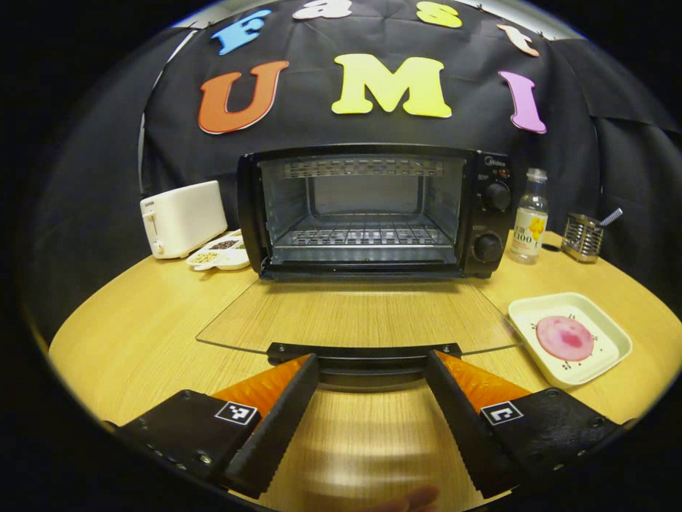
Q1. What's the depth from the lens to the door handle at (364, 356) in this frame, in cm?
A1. 14.3 centimetres

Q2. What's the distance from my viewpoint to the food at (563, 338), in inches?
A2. 5.3 inches

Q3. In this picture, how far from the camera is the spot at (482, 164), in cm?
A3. 19.9 centimetres

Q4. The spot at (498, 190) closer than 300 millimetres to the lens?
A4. Yes

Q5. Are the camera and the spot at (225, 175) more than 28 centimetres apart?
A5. Yes

